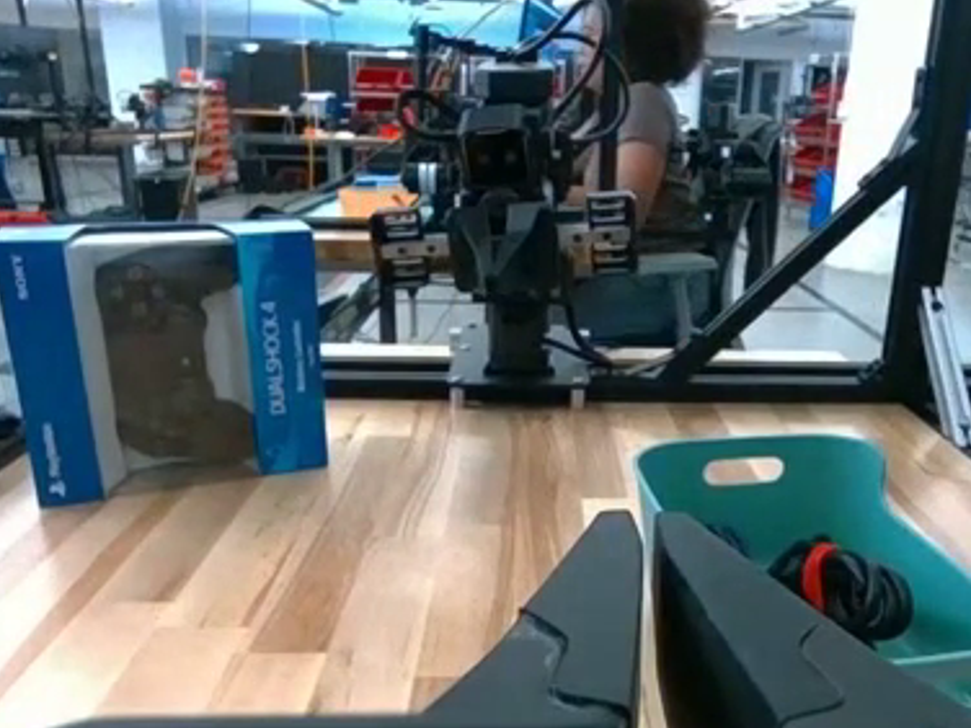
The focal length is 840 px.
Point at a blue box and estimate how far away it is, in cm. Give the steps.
Location: (161, 313)
Endpoints: (150, 225), (168, 466)
Apparent size = √((168 − 150)² + (466 − 225)²) = 242 px
Physical size ≈ 15.8 cm
Distance = focal length × physical size ÷ apparent size = 840 × 15.8 ÷ 242 = 54.8 cm
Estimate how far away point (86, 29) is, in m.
4.309
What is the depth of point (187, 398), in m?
0.553
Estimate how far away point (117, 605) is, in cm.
42.2
